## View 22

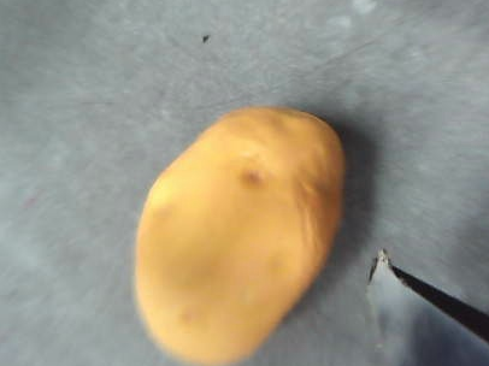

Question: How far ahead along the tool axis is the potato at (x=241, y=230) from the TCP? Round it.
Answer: 0.03 metres from the fingertips.

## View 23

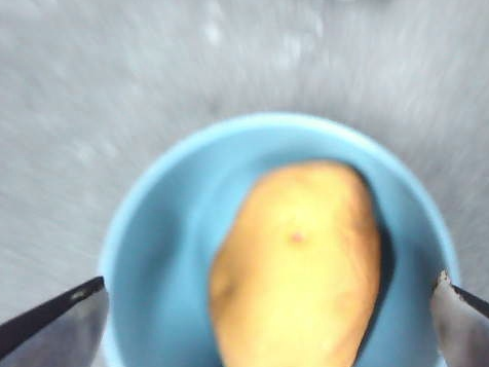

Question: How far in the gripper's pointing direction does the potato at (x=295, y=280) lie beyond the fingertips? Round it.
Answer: Roughly 0.02 metres ahead of the tips.

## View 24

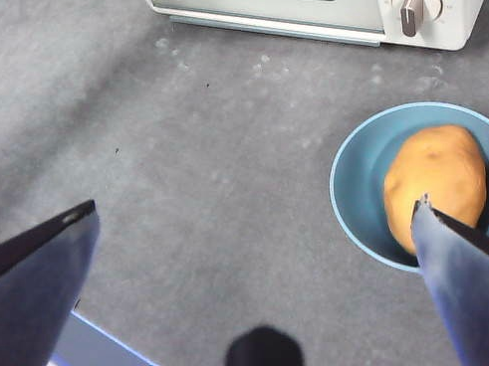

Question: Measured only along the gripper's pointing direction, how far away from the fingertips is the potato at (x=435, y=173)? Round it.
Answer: 0.14 metres from the fingertips.

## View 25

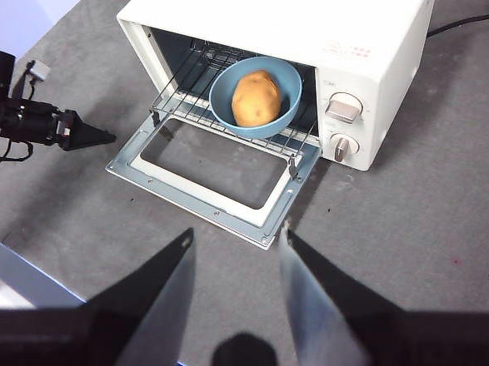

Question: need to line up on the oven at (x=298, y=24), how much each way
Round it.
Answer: 0.07 metres to the right and 0.07 metres up, then it's aligned.

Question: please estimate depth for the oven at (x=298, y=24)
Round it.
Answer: Close to 0.42 metres.

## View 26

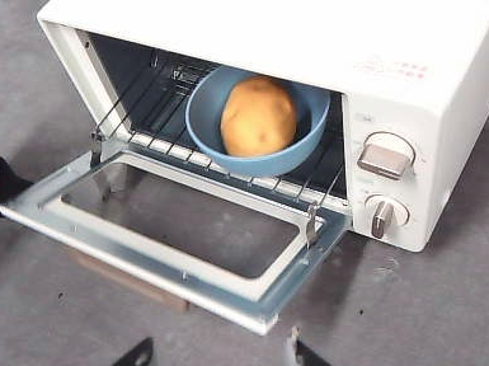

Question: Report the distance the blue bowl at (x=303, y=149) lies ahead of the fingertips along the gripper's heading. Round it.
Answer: Something like 0.34 metres.

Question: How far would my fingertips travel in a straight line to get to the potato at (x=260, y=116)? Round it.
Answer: My estimate: 0.36 metres.

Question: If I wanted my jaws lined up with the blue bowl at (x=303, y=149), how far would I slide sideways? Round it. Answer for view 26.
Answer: Close to 0.07 metres to the right.

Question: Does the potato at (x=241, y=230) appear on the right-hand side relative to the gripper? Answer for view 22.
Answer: yes

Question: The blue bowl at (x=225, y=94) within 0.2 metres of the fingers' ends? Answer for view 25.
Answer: no

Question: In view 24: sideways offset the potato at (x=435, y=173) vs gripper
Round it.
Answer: Roughly 0.12 metres to the right for the potato at (x=435, y=173).

